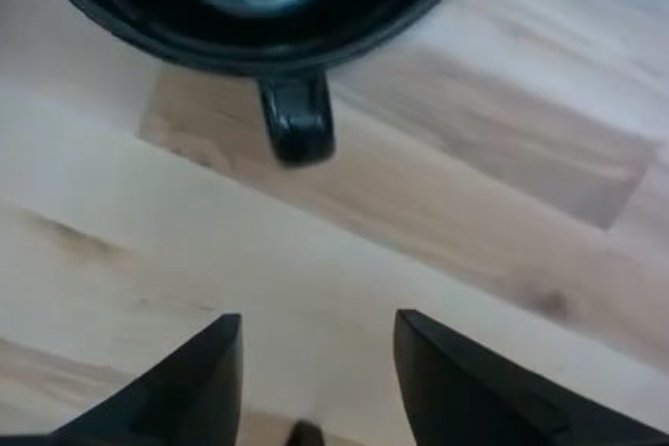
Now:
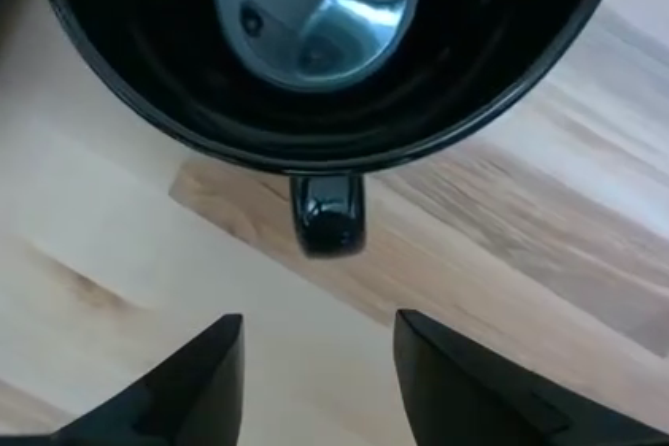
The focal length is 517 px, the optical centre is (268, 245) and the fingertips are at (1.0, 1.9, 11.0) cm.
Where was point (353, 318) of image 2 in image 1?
[330, 233]
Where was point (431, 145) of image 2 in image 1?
[378, 38]
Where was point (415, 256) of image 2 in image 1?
[381, 167]
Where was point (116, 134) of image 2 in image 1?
[78, 81]
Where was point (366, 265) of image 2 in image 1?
[337, 182]
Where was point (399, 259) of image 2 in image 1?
[367, 172]
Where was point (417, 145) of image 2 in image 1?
[365, 40]
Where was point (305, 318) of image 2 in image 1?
[285, 239]
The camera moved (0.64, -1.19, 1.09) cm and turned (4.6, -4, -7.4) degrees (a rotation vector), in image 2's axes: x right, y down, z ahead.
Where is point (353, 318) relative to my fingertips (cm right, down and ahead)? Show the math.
Same point in image 1: (330, 233)
Lens distortion: small
With the camera's turn undone = (330, 233) rotated by (-4.6, 4, 7.4) degrees = (365, 285)
Parallax in y = 285 - 318 = -33 px
Pixels from centre = 285 - 245 = 40 px
Depth = (focal length * move down - pixels from centre * move ahead) / parallax = (517 * (-1.19) - 40 * 1.09) / (-33) = (-615.23 - 43.6) / (-33) = -658.83 / (-33) = 20.0 cm
Right of the camera = (x - centre x) * depth / focal length = (353 - 268) * 20.0 / 517 = 3.3 cm
Down from the camera = (y - centre y) * depth / focal length = (318 - 245) * 20.0 / 517 = 2.8 cm
Offset = (right, down, depth) - fingertips = (3.3, 2.8, 20.0) - (1.0, 1.9, 11.0) = (2.3, 0.9, 9.0) cm
Between the fingers? no
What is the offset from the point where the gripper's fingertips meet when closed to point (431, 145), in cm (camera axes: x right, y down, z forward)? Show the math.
Same point in image 1: (378, 38)
Lens distortion: small
With the camera's turn undone = (378, 38) rotated by (-4.6, 4, 7.4) degrees = (436, 99)
Parallax in y = 99 - 145 = -46 px
Pixels from centre = 99 - 245 = -146 px
Depth = (focal length * move down - pixels from centre * move ahead) / parallax = (517 * (-1.19) - (-146) * 1.09) / (-46) = (-615.23 - (-159.14)) / (-46) = -456.09 / (-46) = 9.9 cm
Right of the camera = (x - centre x) * depth / focal length = (431 - 268) * 9.9 / 517 = 3.1 cm
Down from the camera = (y - centre y) * depth / focal length = (145 - 245) * 9.9 / 517 = -1.9 cm
Offset = (right, down, depth) - fingertips = (3.1, -1.9, 9.9) - (1.0, 1.9, 11.0) = (2.1, -3.8, -1.1) cm
Between the fingers? no
